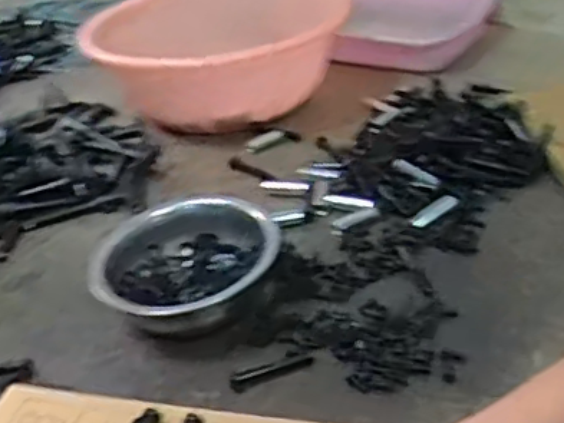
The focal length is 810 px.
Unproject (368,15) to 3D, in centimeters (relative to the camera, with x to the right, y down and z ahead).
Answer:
(15.9, -36.2, 149.7)

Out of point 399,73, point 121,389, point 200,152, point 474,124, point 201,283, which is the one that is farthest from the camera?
point 399,73

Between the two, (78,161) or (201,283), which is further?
(78,161)

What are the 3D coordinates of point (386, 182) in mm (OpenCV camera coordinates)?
(122, -33, 943)

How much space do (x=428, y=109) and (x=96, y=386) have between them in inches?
24.10

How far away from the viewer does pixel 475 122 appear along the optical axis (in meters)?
0.981

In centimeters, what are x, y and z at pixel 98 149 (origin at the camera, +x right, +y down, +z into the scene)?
(-24.6, -8.3, 108.6)

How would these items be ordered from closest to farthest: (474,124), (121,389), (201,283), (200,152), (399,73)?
(121,389), (201,283), (474,124), (200,152), (399,73)

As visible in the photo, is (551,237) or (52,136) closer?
(551,237)

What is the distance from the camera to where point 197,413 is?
0.621m

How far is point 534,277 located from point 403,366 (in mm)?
186

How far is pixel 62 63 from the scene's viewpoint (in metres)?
1.467

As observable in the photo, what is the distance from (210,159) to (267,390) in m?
0.466

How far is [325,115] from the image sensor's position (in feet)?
3.839

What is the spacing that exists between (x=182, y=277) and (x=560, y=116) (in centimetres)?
51.8

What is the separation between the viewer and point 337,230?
874mm

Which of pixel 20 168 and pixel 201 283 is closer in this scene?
pixel 201 283

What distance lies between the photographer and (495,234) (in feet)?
2.804

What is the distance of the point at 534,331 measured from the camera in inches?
28.18

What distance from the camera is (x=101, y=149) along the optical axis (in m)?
1.083

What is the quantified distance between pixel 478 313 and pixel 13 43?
3.644 feet

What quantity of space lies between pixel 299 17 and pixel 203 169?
1.135 feet

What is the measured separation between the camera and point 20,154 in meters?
1.071
